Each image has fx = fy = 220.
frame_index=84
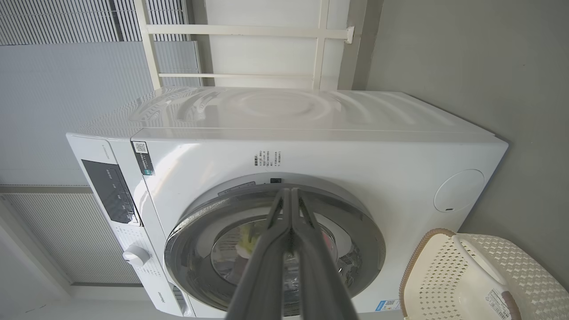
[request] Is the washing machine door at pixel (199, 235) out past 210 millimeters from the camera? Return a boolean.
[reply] True
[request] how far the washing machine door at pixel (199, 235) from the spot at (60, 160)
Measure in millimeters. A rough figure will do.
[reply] 1282
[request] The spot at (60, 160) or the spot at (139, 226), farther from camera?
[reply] spot at (60, 160)
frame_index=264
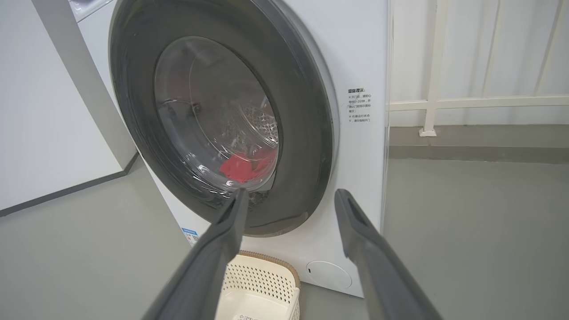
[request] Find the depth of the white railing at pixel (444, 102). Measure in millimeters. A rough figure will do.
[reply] 832
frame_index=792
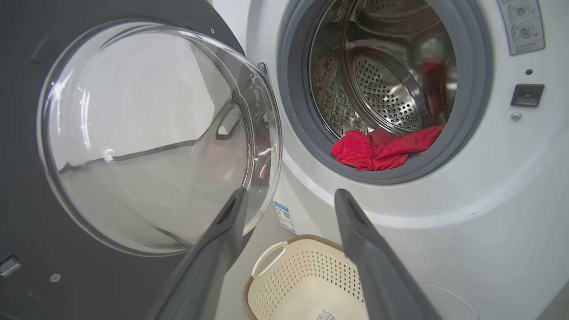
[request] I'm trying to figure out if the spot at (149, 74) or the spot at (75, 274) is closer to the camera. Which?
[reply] spot at (75, 274)
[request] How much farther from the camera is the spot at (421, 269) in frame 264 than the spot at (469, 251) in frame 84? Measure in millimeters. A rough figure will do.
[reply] 164
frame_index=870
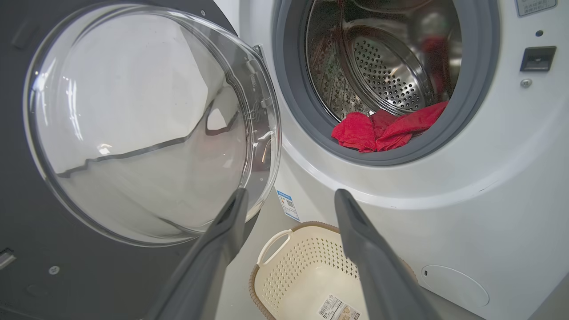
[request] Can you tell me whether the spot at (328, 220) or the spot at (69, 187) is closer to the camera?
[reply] spot at (69, 187)
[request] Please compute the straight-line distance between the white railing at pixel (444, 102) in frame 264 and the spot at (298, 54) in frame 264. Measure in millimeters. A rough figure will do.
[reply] 855
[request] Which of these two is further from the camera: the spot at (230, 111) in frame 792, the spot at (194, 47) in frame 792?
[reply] spot at (230, 111) in frame 792
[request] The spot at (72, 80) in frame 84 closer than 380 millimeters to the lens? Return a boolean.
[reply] False
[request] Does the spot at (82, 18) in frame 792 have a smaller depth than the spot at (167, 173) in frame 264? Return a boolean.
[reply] True
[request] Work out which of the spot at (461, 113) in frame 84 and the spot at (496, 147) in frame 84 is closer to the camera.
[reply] spot at (496, 147) in frame 84
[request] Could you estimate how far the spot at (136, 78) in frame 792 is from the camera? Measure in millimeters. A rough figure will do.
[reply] 211
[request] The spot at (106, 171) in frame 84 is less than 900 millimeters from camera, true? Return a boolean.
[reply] True
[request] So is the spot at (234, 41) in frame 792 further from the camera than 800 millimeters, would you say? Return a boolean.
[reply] False
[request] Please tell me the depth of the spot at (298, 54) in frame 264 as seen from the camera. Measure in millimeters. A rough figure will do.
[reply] 241
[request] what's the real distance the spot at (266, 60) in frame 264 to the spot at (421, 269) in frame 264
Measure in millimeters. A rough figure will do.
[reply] 576
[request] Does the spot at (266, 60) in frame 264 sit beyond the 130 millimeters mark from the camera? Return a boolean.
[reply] True
